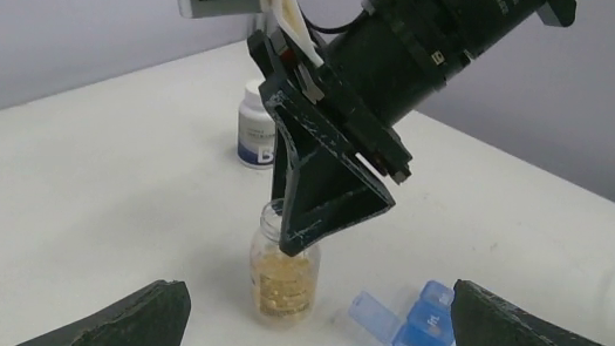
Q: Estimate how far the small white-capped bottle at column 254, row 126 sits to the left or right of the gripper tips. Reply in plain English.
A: To be in line with the small white-capped bottle at column 254, row 126, the fingertips should slide 0.068 m left.
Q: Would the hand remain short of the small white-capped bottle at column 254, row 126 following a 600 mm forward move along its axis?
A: no
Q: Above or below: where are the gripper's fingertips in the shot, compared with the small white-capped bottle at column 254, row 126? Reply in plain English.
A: In the shot, the gripper's fingertips are below the small white-capped bottle at column 254, row 126.
